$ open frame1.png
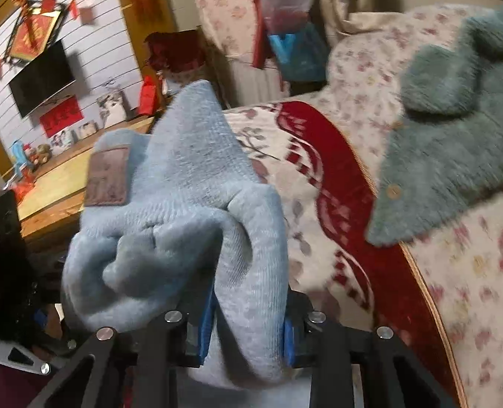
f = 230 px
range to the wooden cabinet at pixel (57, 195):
70.6 centimeters.
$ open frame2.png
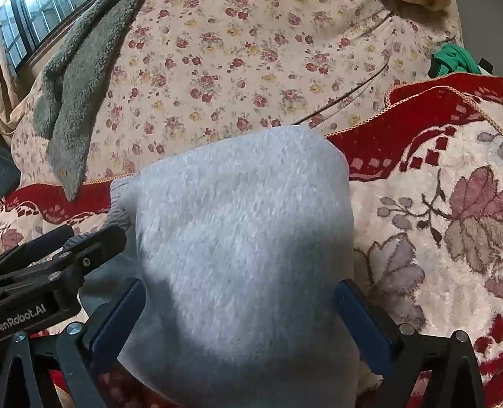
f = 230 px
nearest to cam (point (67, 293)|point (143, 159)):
Point (67, 293).
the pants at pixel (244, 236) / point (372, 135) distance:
38.2 centimeters.
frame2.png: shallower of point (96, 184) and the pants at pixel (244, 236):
The pants at pixel (244, 236).
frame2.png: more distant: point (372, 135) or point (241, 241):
Point (372, 135).
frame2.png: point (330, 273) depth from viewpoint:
12.3 centimeters.
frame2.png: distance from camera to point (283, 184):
15.6 centimeters.
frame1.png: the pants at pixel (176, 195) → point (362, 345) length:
9.9 centimeters.
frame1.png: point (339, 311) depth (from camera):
30.2 centimeters.
